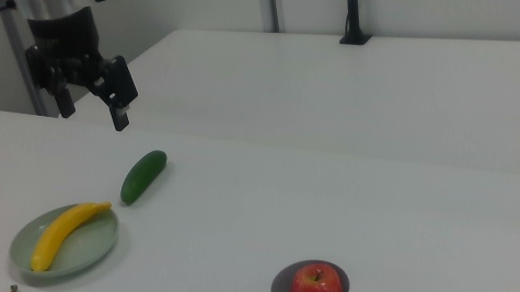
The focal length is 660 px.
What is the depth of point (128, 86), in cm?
83.6
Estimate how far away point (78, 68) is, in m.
0.825
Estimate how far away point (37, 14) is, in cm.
75.4
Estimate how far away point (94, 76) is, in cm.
82.7
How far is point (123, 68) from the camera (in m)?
0.819
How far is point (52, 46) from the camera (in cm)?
78.6
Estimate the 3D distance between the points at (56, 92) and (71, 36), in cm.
12.1
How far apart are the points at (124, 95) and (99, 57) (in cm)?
5.6
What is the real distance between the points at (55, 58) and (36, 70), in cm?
8.6
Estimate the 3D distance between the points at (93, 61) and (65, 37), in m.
0.048
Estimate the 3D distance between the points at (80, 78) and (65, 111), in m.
0.096
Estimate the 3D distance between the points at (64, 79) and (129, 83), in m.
0.093
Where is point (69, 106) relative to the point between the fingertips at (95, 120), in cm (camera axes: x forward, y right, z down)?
1.2, -3.9, -2.1
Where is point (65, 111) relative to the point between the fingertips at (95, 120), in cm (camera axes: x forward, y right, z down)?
0.6, -4.3, -1.4
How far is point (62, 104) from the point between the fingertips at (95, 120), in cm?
5.0
